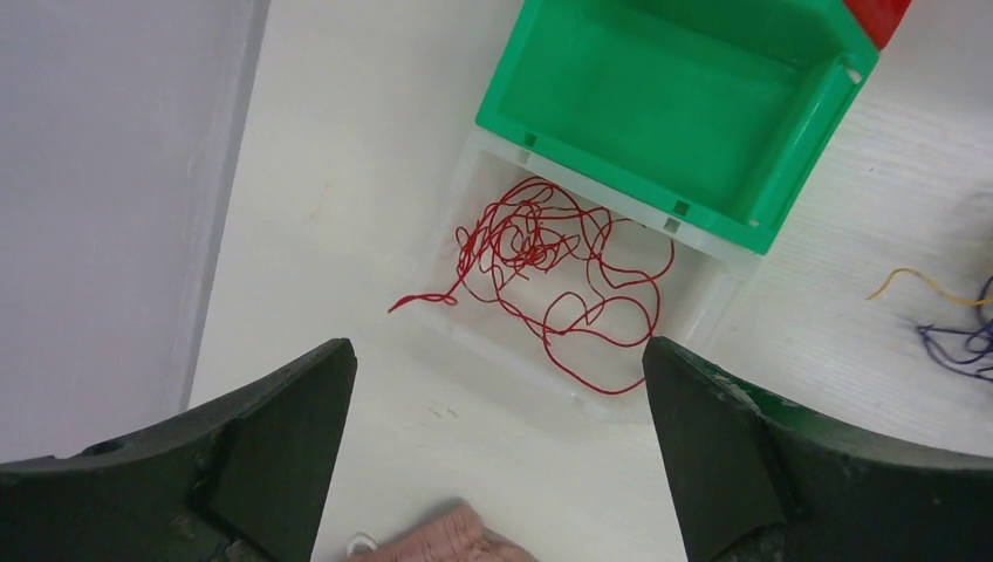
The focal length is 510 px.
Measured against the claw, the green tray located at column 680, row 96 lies right.
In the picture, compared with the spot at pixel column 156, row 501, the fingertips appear higher.
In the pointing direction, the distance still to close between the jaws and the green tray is 21 cm.
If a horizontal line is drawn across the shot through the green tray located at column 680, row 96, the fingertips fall below it.
